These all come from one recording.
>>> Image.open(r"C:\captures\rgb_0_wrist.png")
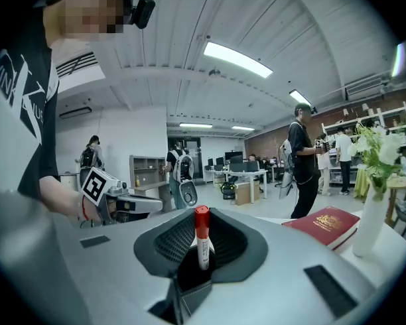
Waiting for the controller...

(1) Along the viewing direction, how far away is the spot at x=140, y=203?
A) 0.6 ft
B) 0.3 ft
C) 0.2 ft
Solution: A) 0.6 ft
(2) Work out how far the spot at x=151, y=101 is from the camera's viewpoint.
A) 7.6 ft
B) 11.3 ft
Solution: A) 7.6 ft
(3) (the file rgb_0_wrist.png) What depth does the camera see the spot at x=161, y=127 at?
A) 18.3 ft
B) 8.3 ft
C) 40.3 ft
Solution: B) 8.3 ft
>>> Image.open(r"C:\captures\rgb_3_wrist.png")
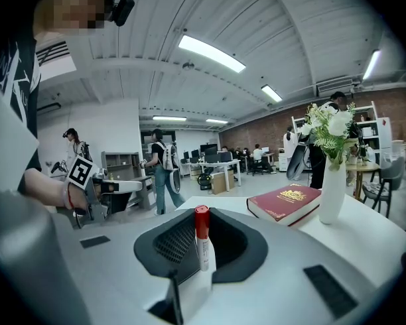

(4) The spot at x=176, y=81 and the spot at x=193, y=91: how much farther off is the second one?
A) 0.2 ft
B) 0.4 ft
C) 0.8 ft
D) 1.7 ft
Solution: D) 1.7 ft
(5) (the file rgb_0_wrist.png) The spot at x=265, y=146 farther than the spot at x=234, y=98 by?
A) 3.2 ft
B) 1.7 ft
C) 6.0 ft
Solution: C) 6.0 ft
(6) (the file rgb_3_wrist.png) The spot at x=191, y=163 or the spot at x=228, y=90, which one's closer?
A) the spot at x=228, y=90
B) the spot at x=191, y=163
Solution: A) the spot at x=228, y=90
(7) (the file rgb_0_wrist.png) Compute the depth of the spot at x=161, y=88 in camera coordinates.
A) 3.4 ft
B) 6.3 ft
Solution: B) 6.3 ft
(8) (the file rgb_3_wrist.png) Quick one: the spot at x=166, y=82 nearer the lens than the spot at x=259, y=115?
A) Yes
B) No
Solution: A) Yes
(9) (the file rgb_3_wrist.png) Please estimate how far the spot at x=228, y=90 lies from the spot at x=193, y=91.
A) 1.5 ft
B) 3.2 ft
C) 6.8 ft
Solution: B) 3.2 ft
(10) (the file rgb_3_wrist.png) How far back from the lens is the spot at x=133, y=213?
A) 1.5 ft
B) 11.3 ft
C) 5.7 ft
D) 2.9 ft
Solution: C) 5.7 ft
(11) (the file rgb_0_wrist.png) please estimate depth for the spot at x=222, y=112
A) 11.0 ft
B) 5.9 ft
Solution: A) 11.0 ft
